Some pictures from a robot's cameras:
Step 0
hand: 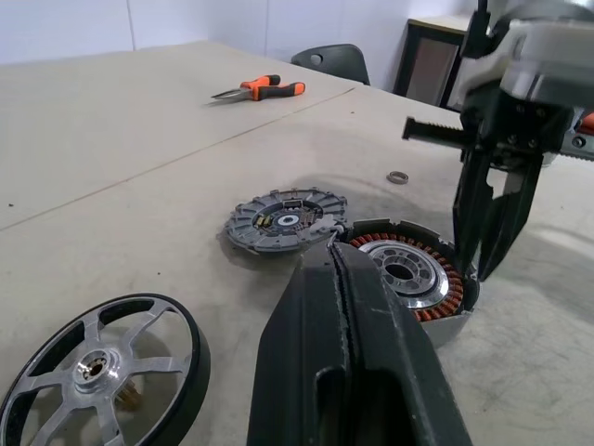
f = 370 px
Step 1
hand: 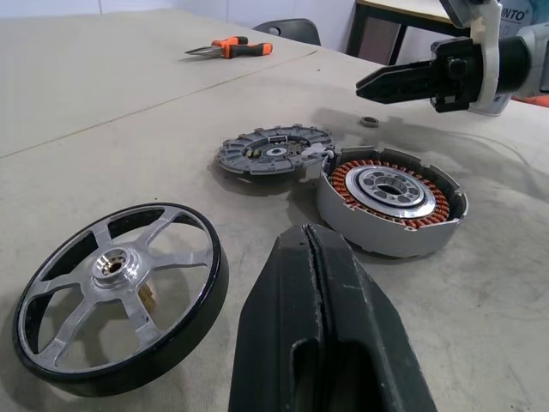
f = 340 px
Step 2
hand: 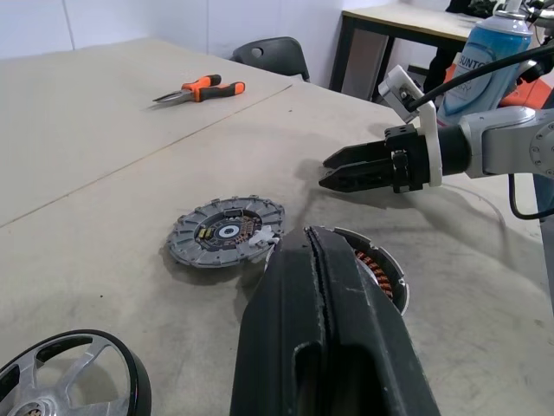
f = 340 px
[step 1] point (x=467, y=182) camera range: 29.4 cm
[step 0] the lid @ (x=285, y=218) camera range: 26.8 cm
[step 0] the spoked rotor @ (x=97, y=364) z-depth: 14.7 cm
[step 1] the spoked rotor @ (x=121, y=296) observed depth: 12.3 cm
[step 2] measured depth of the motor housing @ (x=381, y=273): 23.1 cm
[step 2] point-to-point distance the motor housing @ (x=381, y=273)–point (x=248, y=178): 17.3 cm
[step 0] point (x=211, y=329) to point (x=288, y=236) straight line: 7.7 cm
